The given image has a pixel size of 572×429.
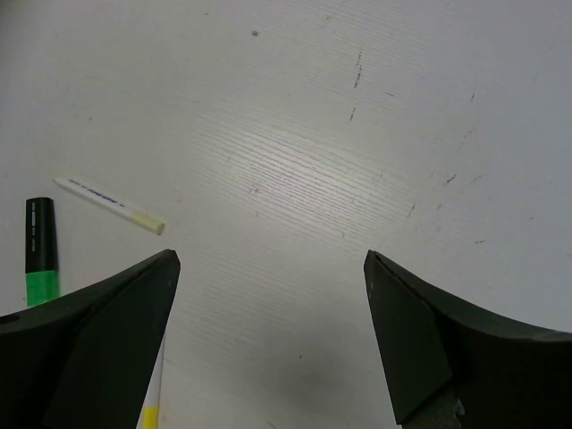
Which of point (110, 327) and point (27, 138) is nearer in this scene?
point (110, 327)

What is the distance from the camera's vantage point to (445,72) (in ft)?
1.062

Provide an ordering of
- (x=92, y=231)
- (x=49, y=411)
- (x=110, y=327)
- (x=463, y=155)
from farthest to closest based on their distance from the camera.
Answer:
1. (x=92, y=231)
2. (x=463, y=155)
3. (x=110, y=327)
4. (x=49, y=411)

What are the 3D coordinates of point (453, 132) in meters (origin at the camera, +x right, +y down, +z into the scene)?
(0.153, -0.080, 0.318)

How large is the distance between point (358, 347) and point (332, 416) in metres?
0.065

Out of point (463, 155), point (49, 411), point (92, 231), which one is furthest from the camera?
point (92, 231)

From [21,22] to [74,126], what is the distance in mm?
135

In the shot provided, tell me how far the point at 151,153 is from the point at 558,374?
13.88 inches

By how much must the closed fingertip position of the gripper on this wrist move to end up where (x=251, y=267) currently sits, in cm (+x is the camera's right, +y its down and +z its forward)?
(-2.6, 2.8, 17.5)

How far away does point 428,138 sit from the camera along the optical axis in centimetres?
31.9

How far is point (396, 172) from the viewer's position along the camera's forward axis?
1.048 feet

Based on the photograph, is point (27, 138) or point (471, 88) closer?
point (471, 88)

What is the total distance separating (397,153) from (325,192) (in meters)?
0.075

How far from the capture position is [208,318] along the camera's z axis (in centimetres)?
32.4

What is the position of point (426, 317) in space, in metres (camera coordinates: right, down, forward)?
(0.035, 0.024, 0.087)

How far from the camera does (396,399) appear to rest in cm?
11.0

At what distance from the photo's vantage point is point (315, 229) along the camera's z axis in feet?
1.056

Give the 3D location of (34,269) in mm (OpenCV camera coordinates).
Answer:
(-239, 47, 329)

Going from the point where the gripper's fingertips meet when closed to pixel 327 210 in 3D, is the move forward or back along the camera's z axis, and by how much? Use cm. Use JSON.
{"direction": "forward", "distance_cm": 17.3}

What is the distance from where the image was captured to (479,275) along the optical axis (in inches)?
11.98

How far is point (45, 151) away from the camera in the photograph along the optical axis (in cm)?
35.7

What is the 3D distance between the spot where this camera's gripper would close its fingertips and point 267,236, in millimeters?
176

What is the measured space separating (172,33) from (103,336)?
0.352 metres

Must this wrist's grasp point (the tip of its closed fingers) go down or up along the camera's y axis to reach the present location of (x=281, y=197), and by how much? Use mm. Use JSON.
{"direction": "up", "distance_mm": 37}

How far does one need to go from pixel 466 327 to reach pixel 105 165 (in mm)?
361

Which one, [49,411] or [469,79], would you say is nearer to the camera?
[49,411]

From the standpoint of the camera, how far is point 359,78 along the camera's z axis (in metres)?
0.331
